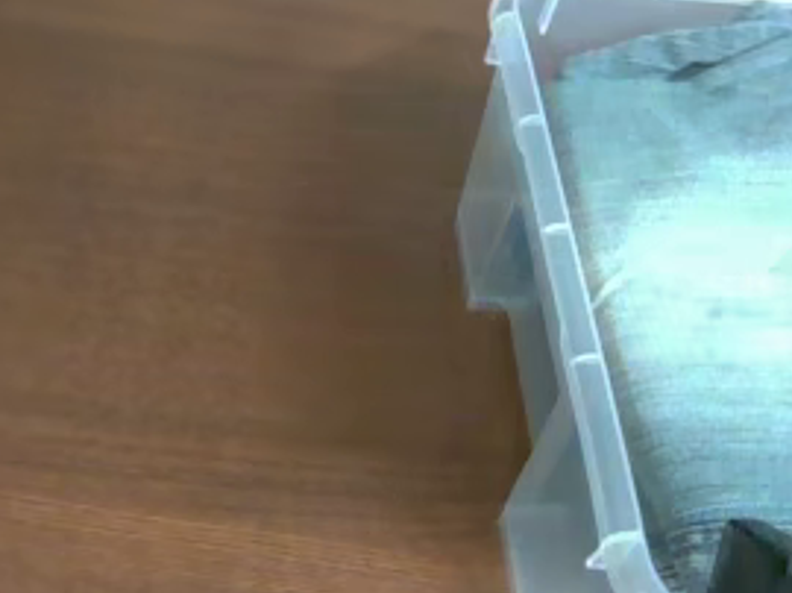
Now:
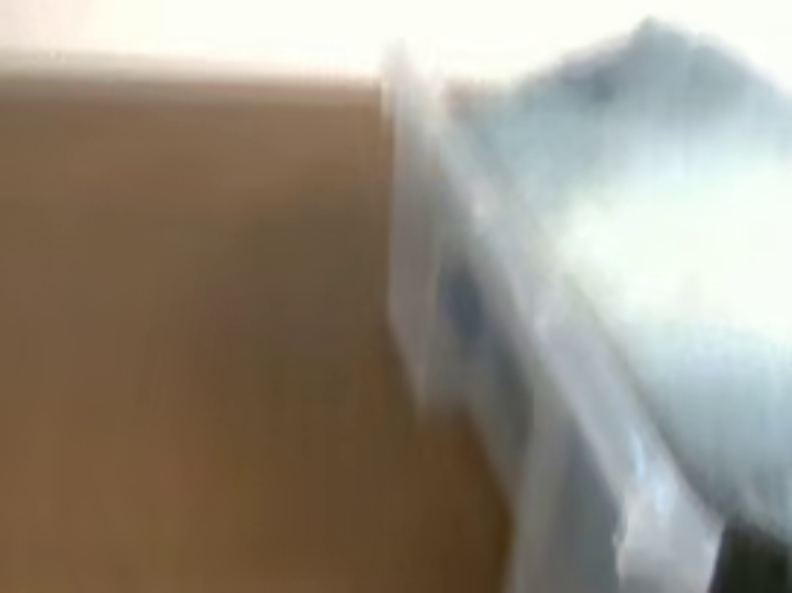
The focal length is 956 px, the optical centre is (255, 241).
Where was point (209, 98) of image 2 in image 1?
out of view
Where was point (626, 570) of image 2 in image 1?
[592, 565]
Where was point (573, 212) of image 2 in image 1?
[627, 221]
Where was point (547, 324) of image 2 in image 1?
[577, 365]
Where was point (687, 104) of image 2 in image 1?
[765, 106]
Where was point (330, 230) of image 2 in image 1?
[412, 113]
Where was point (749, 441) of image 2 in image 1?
[712, 495]
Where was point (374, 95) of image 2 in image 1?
out of view
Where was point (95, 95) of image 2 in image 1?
out of view
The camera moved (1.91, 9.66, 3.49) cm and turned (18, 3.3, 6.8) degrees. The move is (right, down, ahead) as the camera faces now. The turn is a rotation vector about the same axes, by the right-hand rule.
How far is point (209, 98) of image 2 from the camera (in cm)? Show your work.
In image 1: out of view, so can't triangulate
Depth ≈ 62.2 cm
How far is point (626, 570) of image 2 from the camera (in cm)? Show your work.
In image 1: (592, 565)
Lens distortion: small
Corrected for the turn = (592, 565) rotated by (-18, -3.3, -6.8) degrees = (643, 891)
Shift in y = 891 − 570 = 321 px
Pixels from centre = 891 − 241 = 650 px
Depth = (focal length × move down − pixels from centre × move ahead) / shift = (956 × 9.66 − 650 × 3.49) / 321 = (9234.96 − 2268.5) / 321 = 6966.46 / 321 = 21.7 cm
